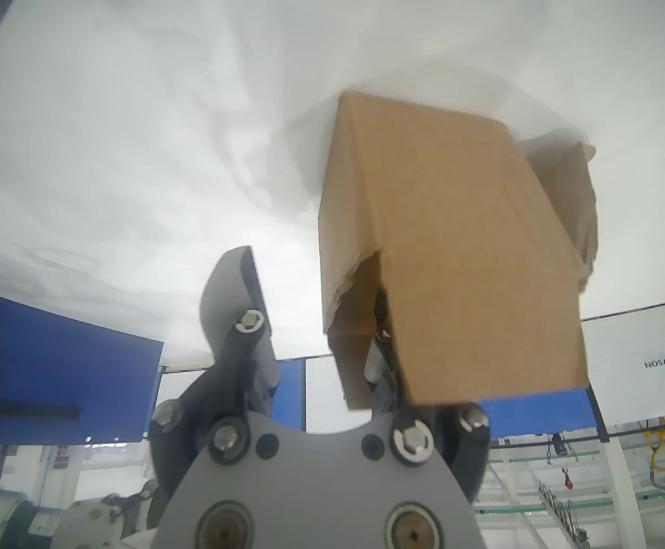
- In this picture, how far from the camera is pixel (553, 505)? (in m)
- About 2.731 m.
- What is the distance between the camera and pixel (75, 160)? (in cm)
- About 12.5 cm.
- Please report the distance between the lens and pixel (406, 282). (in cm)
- About 7.1 cm.
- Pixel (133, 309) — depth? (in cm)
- About 32.3 cm.
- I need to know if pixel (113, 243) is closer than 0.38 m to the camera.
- Yep.
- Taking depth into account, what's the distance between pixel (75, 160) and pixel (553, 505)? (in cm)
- About 499.3 cm.
